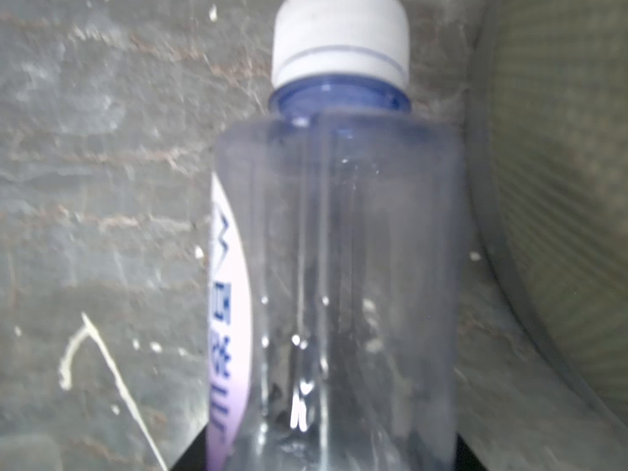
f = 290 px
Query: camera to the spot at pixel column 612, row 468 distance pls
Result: 0.091 m.
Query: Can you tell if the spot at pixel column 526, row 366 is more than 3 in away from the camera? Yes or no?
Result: Yes.
